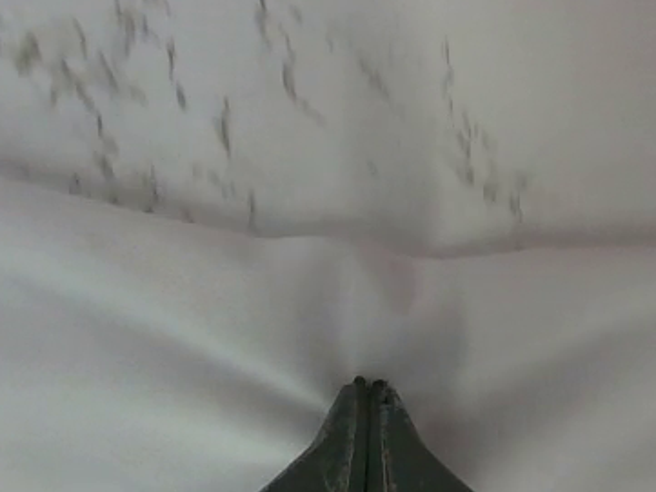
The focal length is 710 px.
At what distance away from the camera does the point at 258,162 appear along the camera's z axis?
147 mm

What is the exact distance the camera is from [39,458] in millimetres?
152

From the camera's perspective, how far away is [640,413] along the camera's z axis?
14.7 centimetres

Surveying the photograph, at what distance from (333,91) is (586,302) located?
68 mm

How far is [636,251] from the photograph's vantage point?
0.145m

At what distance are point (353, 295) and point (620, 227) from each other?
0.191 feet

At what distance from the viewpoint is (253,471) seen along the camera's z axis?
0.492ft

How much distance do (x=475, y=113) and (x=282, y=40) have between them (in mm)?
41

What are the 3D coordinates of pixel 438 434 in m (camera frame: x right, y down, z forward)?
(0.024, 0.040, 0.148)

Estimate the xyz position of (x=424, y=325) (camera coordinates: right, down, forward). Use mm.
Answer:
(20, 17, 146)

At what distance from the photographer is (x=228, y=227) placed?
148 millimetres

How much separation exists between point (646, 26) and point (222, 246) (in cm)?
9.6

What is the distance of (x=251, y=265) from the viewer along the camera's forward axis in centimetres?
14.6

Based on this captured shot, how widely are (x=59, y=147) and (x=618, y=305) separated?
0.119 meters

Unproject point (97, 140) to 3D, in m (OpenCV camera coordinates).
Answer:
(-0.046, -0.021, 0.147)

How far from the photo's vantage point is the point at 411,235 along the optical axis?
14.8 centimetres

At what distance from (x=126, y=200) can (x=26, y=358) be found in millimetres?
39

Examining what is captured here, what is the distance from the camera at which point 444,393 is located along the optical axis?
146mm
